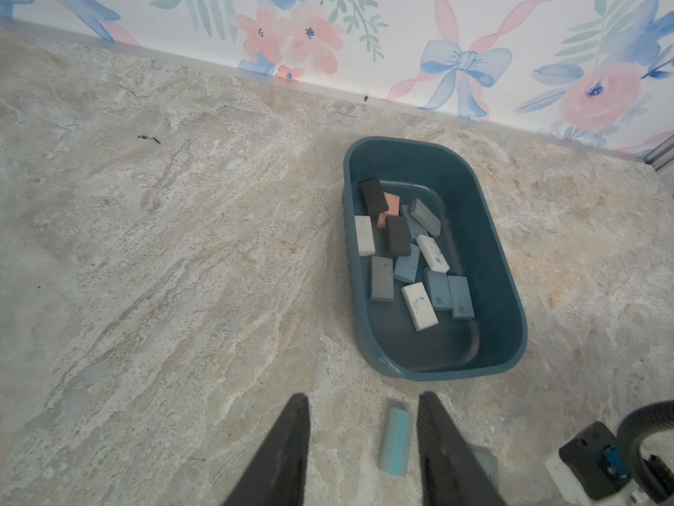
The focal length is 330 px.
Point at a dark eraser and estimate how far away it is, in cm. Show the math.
Location: (370, 187)
Opposite edges: (368, 179), (379, 213)
Size in pixels = sqrt((379 - 368)**2 + (213 - 179)**2) = 36 px
True size ~ 4.5 cm
Distance = focal length * true size / size in pixels = 330 * 4.5 / 36 = 41.2 cm
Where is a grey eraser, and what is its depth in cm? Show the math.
Location: (380, 264)
Opposite edges: (382, 257), (382, 301)
Size in pixels = 301 - 257 = 44 px
True size ~ 4.4 cm
Distance = focal length * true size / size in pixels = 330 * 4.4 / 44 = 33.0 cm
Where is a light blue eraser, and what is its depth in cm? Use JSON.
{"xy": [396, 444], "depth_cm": 27.2}
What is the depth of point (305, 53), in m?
0.478
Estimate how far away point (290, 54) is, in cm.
47.7
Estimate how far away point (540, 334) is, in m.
0.386
